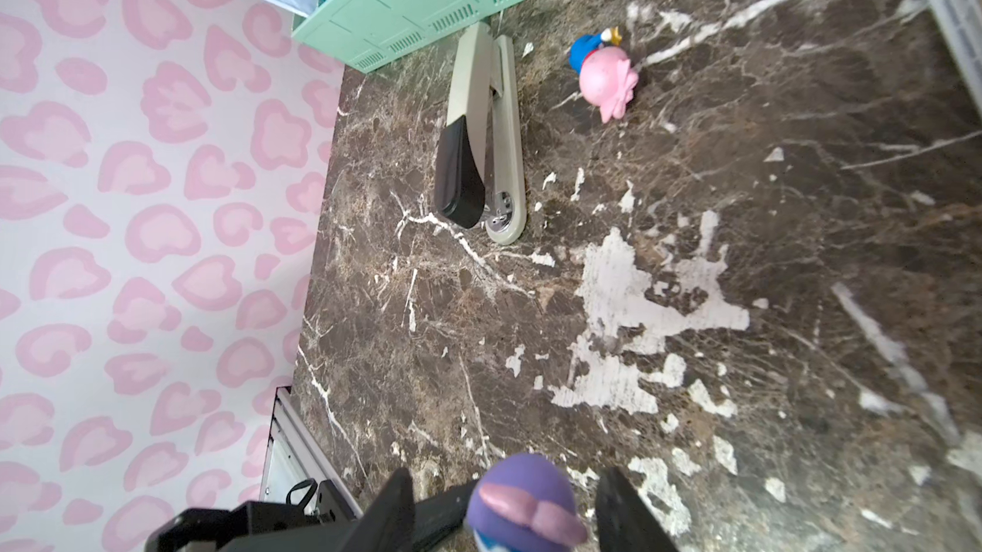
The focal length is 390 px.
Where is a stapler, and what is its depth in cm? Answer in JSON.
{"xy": [480, 188], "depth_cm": 25.6}
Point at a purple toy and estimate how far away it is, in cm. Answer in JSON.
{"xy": [523, 520], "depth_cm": 9.0}
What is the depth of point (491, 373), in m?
0.289
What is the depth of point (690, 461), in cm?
18.9
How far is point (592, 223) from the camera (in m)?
0.240
